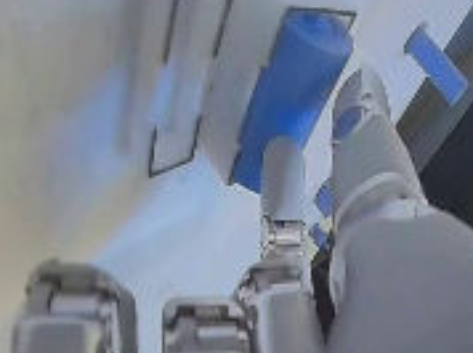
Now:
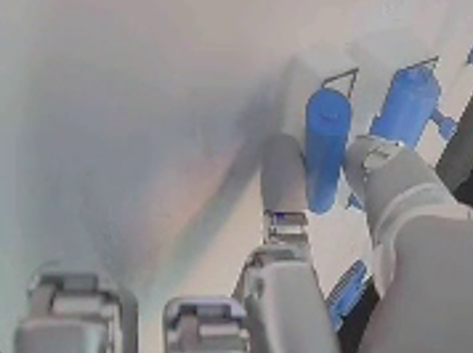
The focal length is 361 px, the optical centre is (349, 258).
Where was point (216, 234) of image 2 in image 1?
[63, 183]
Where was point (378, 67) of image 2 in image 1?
[276, 4]
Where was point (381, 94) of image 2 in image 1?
[279, 41]
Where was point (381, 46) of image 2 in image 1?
out of view
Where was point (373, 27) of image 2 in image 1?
out of view
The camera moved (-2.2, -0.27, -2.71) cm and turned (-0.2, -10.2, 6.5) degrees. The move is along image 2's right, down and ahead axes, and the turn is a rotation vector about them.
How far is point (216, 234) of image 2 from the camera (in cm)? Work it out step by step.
Same point in image 1: (63, 183)
Lens distortion: too large to triangulate
Estimated depth ≈ 13.2 cm
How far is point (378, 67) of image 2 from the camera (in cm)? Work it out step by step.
Same point in image 1: (276, 4)
Lens distortion: too large to triangulate
Estimated depth ≈ 12.7 cm
